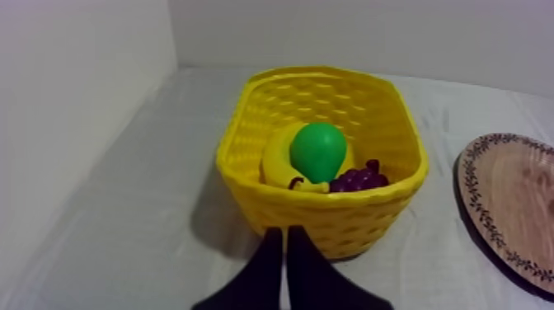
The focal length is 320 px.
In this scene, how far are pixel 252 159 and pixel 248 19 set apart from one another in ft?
1.26

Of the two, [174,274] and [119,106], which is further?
[119,106]

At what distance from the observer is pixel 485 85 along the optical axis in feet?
1.96

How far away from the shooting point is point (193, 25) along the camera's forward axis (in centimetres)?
63.0

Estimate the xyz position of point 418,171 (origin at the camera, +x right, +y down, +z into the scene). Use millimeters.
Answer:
(116, 10, 243)

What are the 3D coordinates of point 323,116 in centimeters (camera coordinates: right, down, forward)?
(6.3, -5.6, 42.6)

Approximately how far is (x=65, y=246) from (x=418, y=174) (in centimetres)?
38.8

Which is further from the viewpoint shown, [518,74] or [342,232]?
[518,74]

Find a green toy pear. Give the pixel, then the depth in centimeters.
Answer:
(317, 148), 35.4 centimeters

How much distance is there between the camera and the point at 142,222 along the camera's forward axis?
34.6 cm

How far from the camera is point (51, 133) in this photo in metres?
0.33

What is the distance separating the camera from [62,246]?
311mm

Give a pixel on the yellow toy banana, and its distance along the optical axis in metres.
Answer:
(276, 157), 0.380 metres

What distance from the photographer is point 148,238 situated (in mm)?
326

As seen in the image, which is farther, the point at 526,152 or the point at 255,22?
the point at 255,22

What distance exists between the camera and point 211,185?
391 mm

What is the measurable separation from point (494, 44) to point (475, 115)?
0.21 meters

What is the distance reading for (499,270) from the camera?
266 millimetres

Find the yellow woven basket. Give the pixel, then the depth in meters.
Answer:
(346, 223), 0.244 meters

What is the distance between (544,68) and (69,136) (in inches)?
37.51
